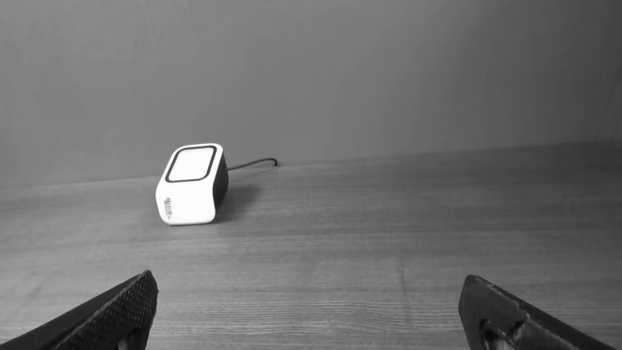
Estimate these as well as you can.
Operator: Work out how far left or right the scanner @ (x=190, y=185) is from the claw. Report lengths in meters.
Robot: 0.176 left
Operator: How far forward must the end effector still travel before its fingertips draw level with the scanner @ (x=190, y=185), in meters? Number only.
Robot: 0.344
